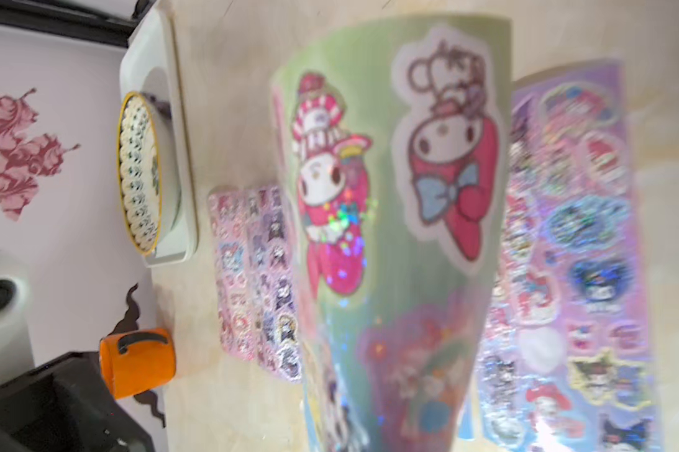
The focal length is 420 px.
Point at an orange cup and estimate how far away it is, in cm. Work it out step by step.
Location: (136, 354)
Endpoints: (132, 331), (143, 391)
Span in the image = sqrt((143 - 132)**2 + (391 - 331)**2) = 61 px
True span ~ 8.6 cm
Distance = focal length * true span / span in the image = 420 * 8.6 / 61 = 59.2 cm
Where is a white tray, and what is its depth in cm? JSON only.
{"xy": [148, 74], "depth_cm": 57.7}
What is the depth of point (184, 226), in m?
0.544
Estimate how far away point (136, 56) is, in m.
0.599
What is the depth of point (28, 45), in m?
0.629
